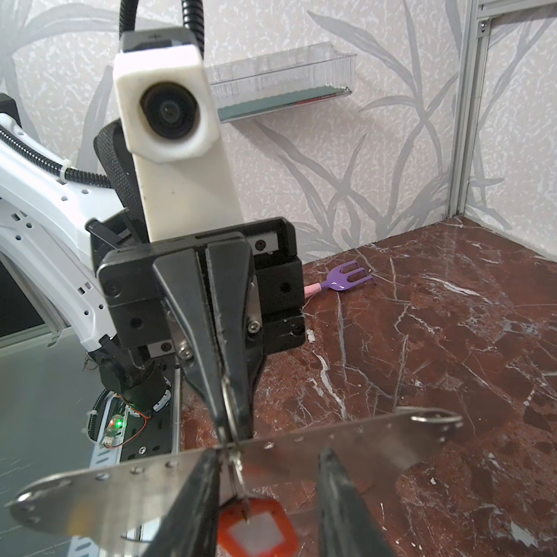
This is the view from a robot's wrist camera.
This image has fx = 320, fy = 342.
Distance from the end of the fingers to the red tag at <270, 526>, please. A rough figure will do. That's about 2 cm.
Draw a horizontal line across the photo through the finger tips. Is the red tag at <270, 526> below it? Yes.
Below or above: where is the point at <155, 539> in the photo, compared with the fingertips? In the photo, the point at <155, 539> is below the fingertips.
